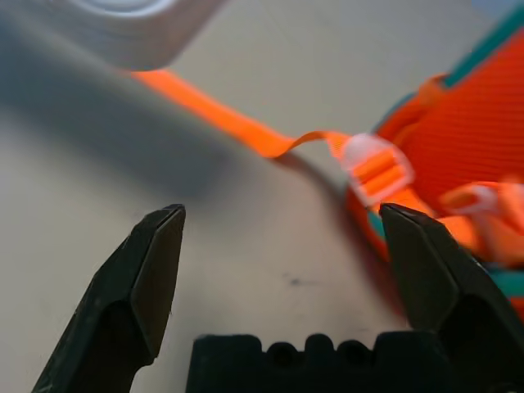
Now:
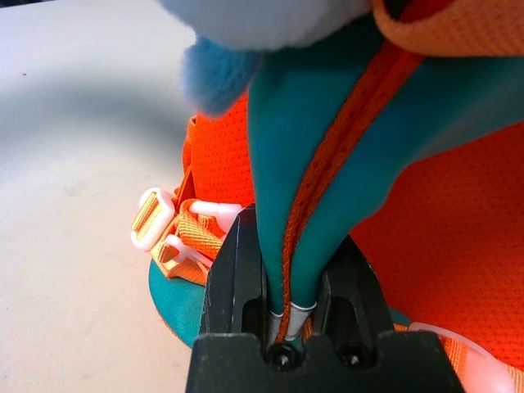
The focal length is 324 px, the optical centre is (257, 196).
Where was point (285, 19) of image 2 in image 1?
out of view
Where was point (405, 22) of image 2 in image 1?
out of view
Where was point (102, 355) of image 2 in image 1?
out of view
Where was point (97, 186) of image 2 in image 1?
out of view
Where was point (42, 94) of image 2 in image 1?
out of view
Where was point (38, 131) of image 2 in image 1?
out of view
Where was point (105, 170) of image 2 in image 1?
out of view
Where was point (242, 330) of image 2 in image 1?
on the gripper
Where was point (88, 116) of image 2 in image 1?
out of view
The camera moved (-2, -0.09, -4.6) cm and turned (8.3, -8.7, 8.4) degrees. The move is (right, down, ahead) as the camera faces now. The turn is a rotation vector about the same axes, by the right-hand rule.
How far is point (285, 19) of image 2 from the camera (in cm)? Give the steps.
Same point in image 1: out of view, so can't triangulate
Depth by eye: about 4.8 cm
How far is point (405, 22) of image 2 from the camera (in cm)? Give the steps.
Same point in image 1: out of view, so can't triangulate
Depth by eye: about 4.7 cm
